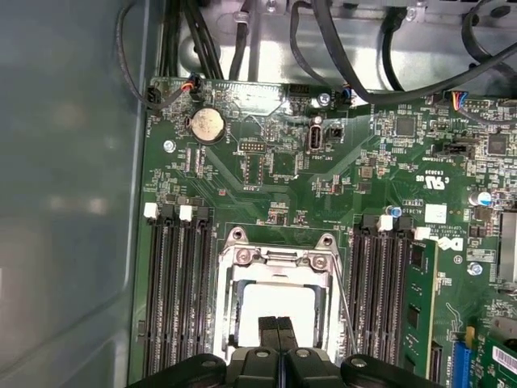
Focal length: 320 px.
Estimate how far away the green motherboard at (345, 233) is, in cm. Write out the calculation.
Real span ~ 22.5 cm
Endpoints: (138, 231), (500, 236)
Span in the image = sqrt((500 - 138)**2 + (236 - 231)**2) = 362 px
Depth = focal length * real span / span in the image = 320 * 22.5 / 362 = 19.9 cm
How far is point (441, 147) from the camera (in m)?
0.198
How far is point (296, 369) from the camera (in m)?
0.097
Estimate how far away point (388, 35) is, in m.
0.207
